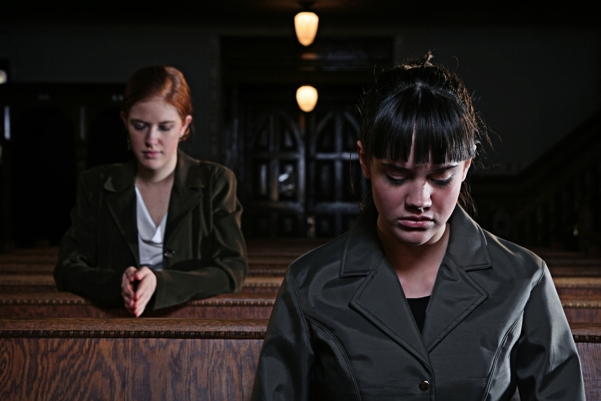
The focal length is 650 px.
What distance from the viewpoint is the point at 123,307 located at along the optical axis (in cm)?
214

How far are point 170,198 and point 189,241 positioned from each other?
6.6 inches

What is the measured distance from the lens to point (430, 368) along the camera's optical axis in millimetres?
1189

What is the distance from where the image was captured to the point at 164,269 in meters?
2.26

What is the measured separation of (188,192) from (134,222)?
21cm

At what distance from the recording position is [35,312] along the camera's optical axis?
2250 mm

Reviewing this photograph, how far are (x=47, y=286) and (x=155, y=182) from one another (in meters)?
0.69

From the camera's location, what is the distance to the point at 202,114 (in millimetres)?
8906

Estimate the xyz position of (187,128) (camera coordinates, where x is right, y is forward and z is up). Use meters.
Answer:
(-0.42, 2.44, 0.27)

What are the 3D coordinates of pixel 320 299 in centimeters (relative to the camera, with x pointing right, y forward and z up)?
(4, 124, -19)

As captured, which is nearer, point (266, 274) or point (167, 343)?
point (167, 343)

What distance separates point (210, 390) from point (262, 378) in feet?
1.45

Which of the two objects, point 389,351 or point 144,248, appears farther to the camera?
point 144,248

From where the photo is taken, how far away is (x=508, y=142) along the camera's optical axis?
892cm

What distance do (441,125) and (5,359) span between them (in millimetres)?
1220

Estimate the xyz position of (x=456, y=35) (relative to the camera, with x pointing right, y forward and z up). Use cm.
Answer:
(212, 881, 224)

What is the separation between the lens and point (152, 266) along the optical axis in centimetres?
232

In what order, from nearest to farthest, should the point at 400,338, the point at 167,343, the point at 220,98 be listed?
1. the point at 400,338
2. the point at 167,343
3. the point at 220,98

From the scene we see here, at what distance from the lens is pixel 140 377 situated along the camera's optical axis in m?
1.62

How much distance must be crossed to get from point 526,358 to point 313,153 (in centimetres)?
880

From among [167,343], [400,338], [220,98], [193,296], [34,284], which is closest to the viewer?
[400,338]

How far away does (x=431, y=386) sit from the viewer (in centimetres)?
119

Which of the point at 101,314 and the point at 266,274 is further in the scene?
the point at 266,274
